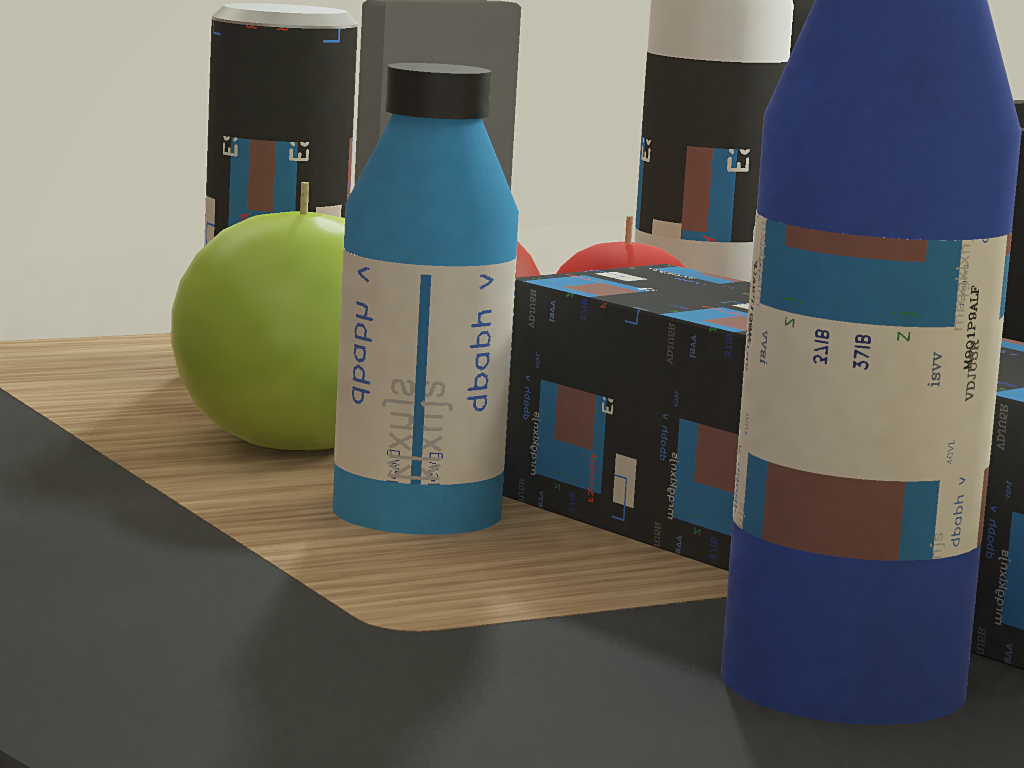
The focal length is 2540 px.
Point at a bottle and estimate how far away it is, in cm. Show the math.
Position in the image: (426, 314)
Endpoints: (415, 533), (439, 64)
Size in the image = √((439 − 415)² + (533 − 64)²) = 470 px
Actual size ≈ 13.5 cm
Depth = focal length × actual size ÷ size in the image = 2540 × 13.5 ÷ 470 = 73.0 cm
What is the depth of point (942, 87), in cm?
56.9
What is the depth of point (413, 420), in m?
0.728
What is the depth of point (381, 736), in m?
0.568
